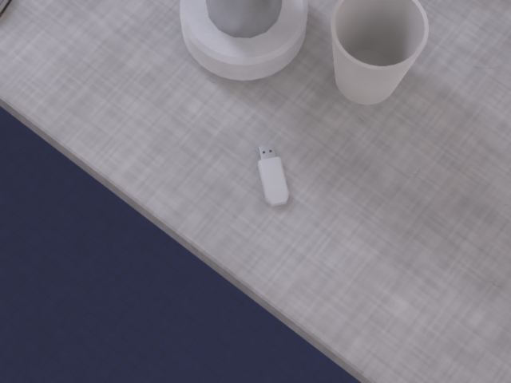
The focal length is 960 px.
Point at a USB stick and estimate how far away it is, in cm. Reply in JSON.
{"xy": [272, 175], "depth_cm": 73.5}
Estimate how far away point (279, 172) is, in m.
0.736
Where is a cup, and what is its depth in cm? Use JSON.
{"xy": [375, 45], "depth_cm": 76.9}
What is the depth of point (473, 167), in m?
0.748
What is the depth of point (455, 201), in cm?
73.9
